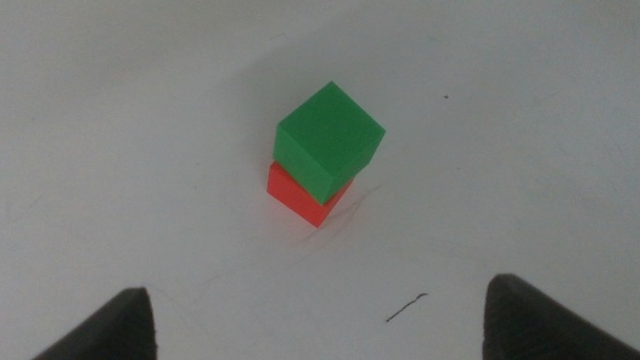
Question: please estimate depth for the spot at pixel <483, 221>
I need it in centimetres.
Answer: 45.2

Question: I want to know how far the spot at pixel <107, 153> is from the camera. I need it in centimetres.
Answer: 43.6

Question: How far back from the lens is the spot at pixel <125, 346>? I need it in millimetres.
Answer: 101

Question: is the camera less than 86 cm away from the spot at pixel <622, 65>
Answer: Yes

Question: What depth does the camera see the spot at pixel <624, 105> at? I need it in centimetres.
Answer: 52.0

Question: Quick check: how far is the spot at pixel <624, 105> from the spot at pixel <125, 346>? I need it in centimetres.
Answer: 53.4

